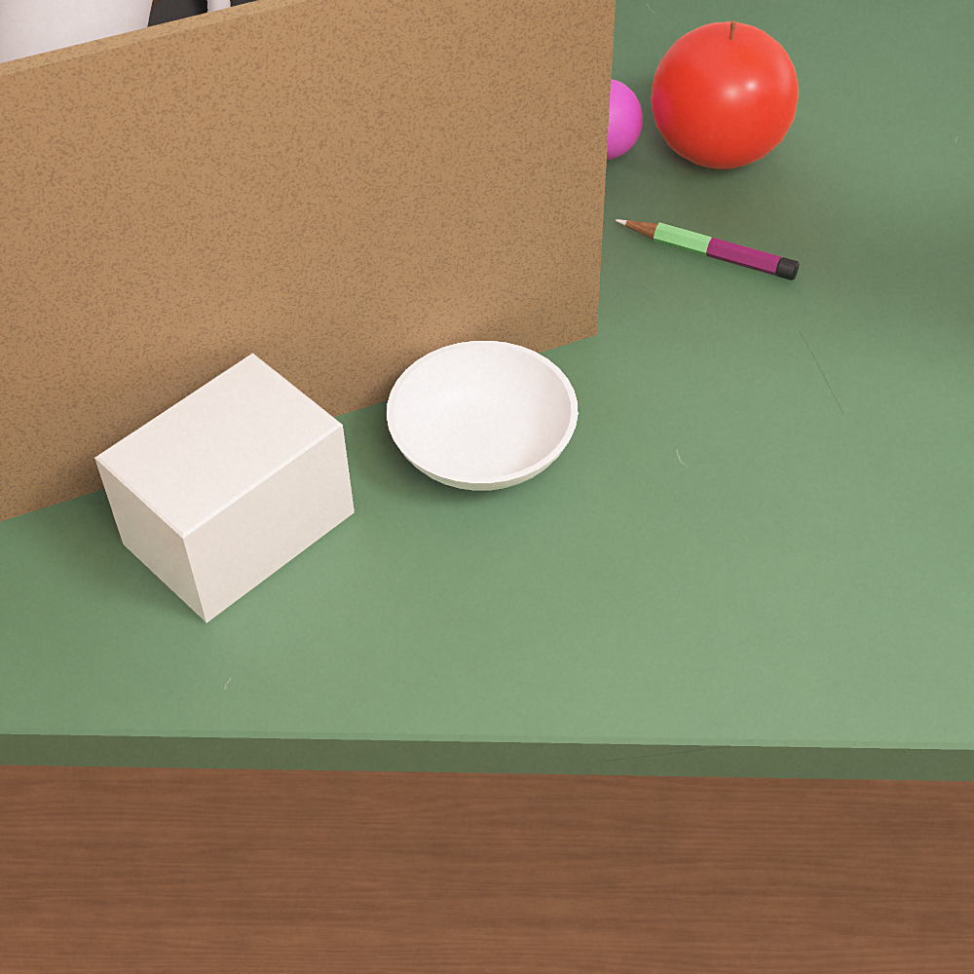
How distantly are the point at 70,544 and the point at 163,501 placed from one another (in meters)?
0.09

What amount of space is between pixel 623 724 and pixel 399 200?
0.767 feet

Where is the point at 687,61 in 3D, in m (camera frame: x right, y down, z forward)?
(0.102, -0.217, 0.787)

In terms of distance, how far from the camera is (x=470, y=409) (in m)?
0.72

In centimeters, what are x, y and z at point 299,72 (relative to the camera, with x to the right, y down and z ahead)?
(-7.0, -15.5, 57.6)

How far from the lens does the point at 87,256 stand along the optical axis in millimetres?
599

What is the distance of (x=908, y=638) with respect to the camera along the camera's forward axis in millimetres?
641

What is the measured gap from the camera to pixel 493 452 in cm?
70.3

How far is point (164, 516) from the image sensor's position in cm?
61.0

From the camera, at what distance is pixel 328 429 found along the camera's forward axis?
0.64m

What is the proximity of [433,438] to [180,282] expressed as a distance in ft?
0.47

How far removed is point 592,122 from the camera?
65.1cm

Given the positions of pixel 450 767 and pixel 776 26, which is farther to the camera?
pixel 776 26

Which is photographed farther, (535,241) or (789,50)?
(789,50)

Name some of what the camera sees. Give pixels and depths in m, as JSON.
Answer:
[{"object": "block", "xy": [228, 485], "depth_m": 0.619}]

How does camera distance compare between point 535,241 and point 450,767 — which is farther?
point 535,241

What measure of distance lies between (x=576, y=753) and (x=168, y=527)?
0.19 metres

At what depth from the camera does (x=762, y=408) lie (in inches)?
28.44
